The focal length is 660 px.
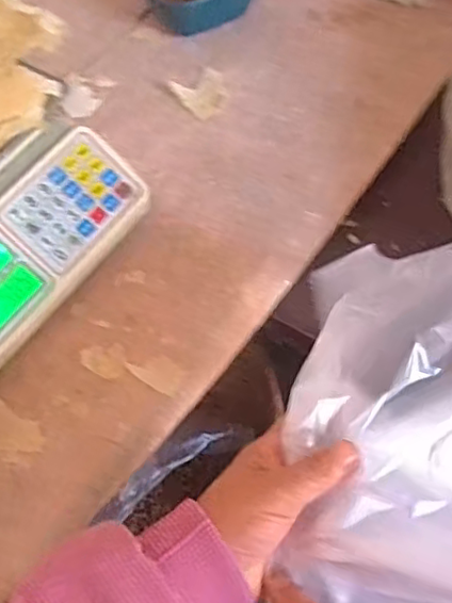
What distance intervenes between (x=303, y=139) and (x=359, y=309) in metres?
0.350

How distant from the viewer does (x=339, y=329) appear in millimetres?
416

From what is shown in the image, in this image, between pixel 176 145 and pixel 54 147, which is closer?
pixel 54 147

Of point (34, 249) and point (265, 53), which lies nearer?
point (34, 249)

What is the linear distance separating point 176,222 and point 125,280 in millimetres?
84

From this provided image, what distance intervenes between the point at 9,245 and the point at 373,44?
0.503 meters

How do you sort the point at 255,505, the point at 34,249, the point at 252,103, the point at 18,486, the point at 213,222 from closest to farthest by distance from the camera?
the point at 255,505 < the point at 18,486 < the point at 34,249 < the point at 213,222 < the point at 252,103

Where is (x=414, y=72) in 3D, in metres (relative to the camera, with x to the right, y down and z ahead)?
(0.214, -0.260, 0.771)

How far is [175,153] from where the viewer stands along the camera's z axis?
72.2cm

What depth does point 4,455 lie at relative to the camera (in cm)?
54.2

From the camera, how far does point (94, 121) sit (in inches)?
29.64

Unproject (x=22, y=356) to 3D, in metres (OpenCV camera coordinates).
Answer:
(-0.184, 0.050, 0.590)

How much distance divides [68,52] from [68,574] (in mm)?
676

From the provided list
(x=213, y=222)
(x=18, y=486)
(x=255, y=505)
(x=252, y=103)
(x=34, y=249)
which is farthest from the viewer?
(x=252, y=103)

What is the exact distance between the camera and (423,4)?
2.761ft

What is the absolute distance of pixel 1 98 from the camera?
544 millimetres

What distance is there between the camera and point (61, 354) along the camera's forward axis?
23.39 inches

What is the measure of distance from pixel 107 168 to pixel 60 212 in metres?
0.065

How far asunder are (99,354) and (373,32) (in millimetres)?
524

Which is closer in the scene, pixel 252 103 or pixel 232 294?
pixel 232 294

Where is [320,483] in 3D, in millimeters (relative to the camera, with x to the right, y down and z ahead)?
(50, 97, 351)

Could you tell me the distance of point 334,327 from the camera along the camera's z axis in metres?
0.418

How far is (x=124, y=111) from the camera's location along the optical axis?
758 mm
